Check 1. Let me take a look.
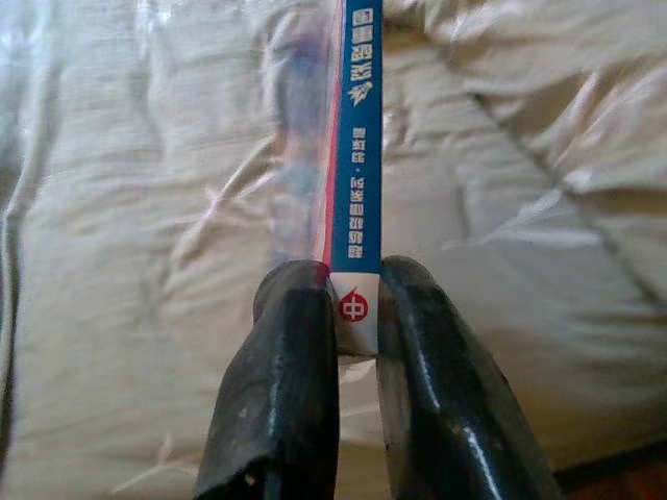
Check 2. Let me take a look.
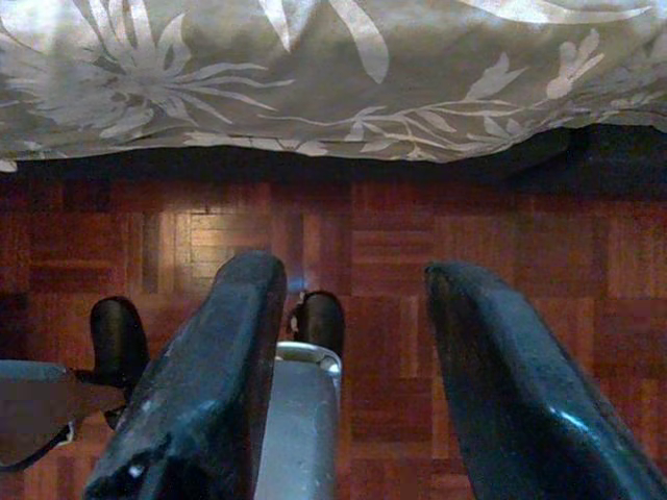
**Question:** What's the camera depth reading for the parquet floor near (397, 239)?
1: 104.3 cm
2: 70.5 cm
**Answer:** 2

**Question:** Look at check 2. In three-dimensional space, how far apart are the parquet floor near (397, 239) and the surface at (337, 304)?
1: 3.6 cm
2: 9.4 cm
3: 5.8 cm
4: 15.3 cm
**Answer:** 4

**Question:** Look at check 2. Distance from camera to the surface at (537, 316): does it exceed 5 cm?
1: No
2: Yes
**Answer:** 2

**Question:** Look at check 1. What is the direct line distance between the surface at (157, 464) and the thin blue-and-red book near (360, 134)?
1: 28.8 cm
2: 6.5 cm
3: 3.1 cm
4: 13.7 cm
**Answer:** 1

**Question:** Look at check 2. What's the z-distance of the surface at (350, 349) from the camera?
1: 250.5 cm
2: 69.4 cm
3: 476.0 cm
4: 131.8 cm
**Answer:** 2

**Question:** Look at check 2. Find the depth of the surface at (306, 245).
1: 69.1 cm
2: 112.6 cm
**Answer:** 1

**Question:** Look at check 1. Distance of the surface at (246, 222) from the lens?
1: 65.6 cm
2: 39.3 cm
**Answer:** 2

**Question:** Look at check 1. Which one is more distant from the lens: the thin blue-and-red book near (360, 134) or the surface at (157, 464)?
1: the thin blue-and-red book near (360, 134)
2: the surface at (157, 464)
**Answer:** 2

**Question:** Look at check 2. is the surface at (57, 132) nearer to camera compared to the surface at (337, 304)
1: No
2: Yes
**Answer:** 2

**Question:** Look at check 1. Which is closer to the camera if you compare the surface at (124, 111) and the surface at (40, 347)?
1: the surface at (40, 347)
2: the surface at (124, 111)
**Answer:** 1

